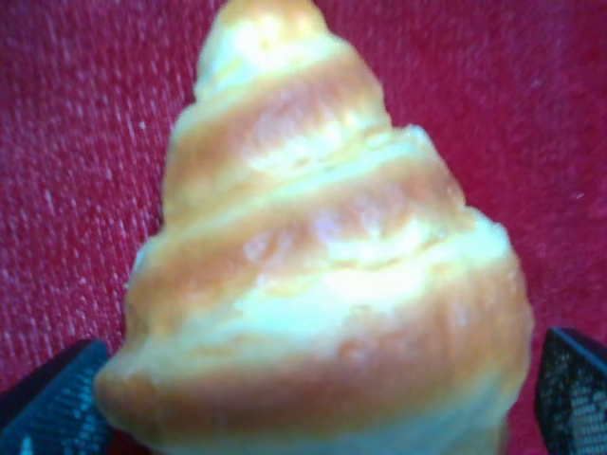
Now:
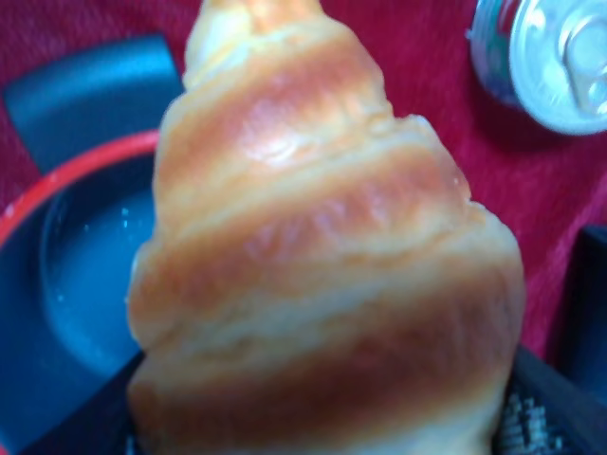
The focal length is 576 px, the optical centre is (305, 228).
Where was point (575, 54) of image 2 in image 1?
out of view
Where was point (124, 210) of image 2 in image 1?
out of view
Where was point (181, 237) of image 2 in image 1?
moved
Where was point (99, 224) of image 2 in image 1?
out of view
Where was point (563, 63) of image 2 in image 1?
out of view
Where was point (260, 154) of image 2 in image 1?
moved
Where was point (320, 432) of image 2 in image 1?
moved
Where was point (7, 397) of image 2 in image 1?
out of view
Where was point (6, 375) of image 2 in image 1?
out of view
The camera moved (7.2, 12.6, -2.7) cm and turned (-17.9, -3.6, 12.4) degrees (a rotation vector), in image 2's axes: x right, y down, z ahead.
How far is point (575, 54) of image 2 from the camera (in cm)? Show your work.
Same point in image 1: out of view, so can't triangulate
Estimated depth ≈ 20.3 cm
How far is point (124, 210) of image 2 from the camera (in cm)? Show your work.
Same point in image 1: out of view, so can't triangulate
Estimated depth ≈ 22.3 cm
